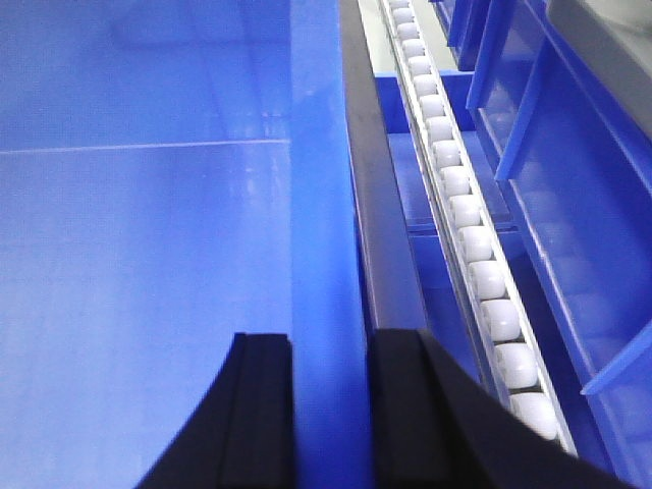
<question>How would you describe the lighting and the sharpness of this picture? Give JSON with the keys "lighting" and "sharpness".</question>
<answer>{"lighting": "bright enough to see clearly", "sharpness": "somewhat soft"}</answer>
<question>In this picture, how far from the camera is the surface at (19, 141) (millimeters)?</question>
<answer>Maybe 319 mm.</answer>
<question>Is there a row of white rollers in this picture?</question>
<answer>Yes, on the right side.</answer>
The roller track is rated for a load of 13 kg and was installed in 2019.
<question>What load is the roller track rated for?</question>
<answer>13 kg</answer>
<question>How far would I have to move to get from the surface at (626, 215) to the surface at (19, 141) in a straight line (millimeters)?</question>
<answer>roughly 362 mm</answer>
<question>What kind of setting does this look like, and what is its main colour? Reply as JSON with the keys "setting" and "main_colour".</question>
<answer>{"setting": "rack or shelving with a roller track", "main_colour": "blue"}</answer>
